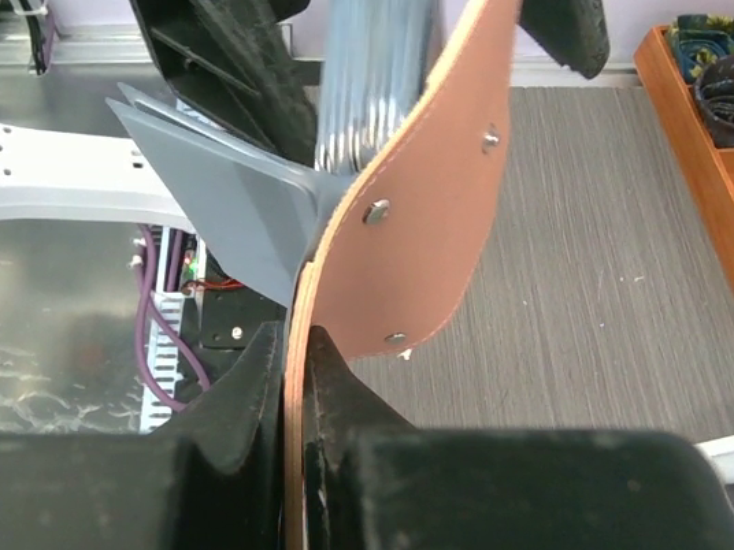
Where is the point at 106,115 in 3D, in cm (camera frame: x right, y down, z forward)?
(-29.5, -18.1, 63.8)

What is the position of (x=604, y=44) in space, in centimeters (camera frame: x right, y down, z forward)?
(7.4, -7.2, 19.2)

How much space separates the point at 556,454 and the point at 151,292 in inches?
22.11

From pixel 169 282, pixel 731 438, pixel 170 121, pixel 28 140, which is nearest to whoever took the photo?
pixel 170 121

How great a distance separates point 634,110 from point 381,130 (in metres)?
0.664

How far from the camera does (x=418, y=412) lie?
53.4cm

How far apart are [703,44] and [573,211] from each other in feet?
0.827

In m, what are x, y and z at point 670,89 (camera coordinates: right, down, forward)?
(0.324, -0.200, 0.669)

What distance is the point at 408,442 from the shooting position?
3.4 centimetres

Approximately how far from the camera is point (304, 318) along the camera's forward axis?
0.113 m

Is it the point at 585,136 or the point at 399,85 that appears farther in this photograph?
the point at 585,136

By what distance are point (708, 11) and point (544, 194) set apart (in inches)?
11.89

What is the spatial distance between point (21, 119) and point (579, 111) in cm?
63.2

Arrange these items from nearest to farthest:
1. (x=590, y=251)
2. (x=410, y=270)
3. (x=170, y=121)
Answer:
(x=170, y=121) → (x=410, y=270) → (x=590, y=251)

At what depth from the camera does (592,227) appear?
2.062 feet

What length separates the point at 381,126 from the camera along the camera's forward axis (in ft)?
0.416

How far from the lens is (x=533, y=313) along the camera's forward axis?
583 mm

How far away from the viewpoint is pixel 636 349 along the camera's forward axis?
0.577 m

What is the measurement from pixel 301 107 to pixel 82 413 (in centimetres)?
45.0

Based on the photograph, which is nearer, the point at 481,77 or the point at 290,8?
the point at 481,77

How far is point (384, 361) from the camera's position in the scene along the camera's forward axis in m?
0.549

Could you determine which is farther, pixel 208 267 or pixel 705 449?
pixel 208 267

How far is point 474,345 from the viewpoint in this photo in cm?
56.4
